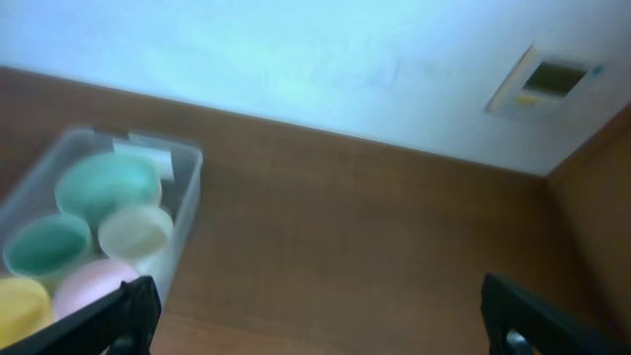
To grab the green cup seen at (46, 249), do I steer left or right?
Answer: For alignment with the green cup seen at (46, 249), the direction of travel is left.
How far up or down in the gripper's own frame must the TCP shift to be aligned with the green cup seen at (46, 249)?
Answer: The gripper's vertical error to the green cup seen at (46, 249), expressed in its own frame, is 16.1 centimeters down.
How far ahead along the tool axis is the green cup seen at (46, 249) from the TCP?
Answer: The remaining forward travel before the fingers are even with the green cup seen at (46, 249) is 22.7 centimeters.
